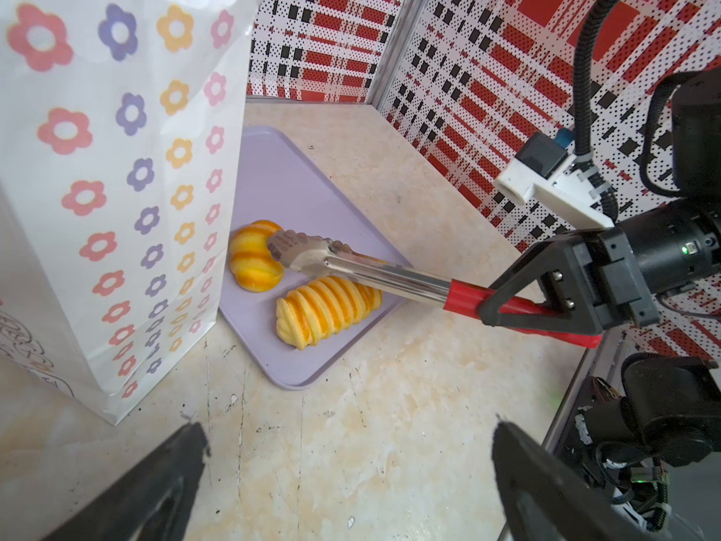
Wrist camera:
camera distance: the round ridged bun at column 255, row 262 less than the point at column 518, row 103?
yes
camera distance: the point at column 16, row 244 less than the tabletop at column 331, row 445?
yes
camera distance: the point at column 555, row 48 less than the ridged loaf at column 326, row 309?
no
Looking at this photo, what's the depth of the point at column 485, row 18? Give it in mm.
The point at column 485, row 18 sits about 634 millimetres away.
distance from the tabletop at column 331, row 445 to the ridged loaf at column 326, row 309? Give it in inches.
roughly 4.8 inches
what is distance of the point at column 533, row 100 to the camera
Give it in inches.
It's 24.4 inches away.
